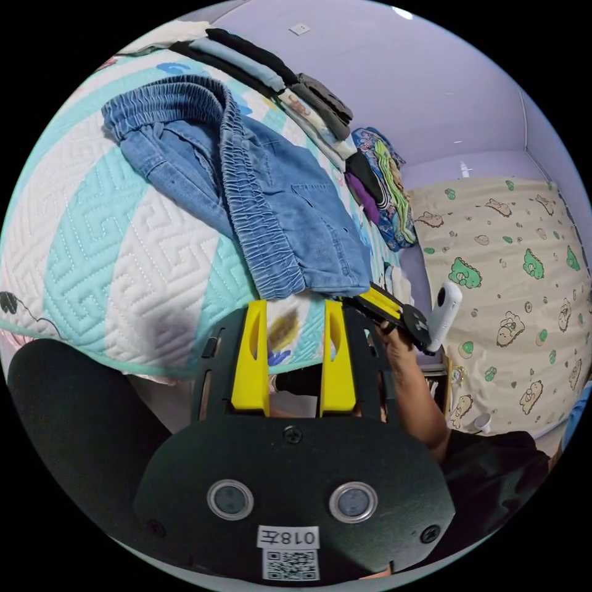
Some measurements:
Q1. How far into the scene is the point at [420, 261], counting from the camera? (in inches)
A1. 47.8

Q2. How far into the scene is the point at [435, 261], counting from the camera? (in inches)
A2. 41.9

Q3. How far into the scene is the point at [425, 254], counting from the camera? (in inches)
A3. 43.8

